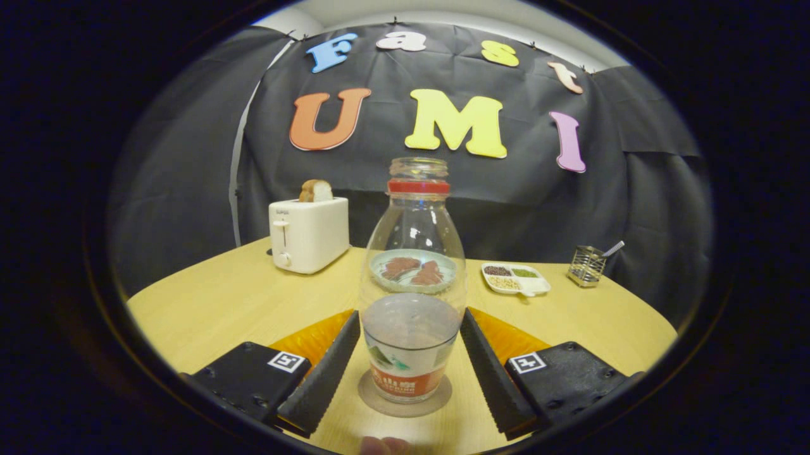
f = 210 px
the plate @ (397,285) maximum length (cm):
4.3
shallower of the bottle and the white toaster:
bottle
the white divided dish @ (533,286) camera distance (cm):
37.9
